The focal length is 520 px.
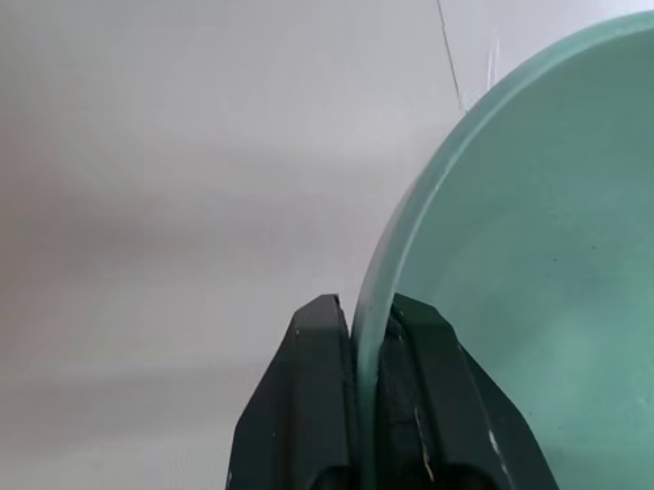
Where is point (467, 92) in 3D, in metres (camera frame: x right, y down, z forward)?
(0.061, -0.067, 0.230)

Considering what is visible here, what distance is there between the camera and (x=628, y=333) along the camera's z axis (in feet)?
0.43

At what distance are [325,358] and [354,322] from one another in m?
0.01

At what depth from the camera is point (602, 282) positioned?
125 millimetres

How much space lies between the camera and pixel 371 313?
0.07m

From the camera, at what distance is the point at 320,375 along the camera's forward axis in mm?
65

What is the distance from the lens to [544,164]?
4.36 inches

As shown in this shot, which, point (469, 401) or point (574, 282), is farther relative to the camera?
point (574, 282)

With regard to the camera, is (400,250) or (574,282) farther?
(574,282)

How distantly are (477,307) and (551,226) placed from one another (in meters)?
0.03

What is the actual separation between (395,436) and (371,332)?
0.01m

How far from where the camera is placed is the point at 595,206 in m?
0.12

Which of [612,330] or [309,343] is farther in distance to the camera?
[612,330]

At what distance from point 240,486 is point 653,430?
4.78 inches

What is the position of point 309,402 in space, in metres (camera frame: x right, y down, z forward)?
(-0.002, 0.019, 0.062)

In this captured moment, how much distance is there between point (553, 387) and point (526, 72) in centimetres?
8.3

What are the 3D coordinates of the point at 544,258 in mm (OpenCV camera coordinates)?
(49, 3, 119)

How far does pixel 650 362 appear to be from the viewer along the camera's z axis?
0.13 metres

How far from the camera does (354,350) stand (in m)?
0.07

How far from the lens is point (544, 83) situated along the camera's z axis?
0.09m

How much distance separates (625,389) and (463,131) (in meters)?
0.10
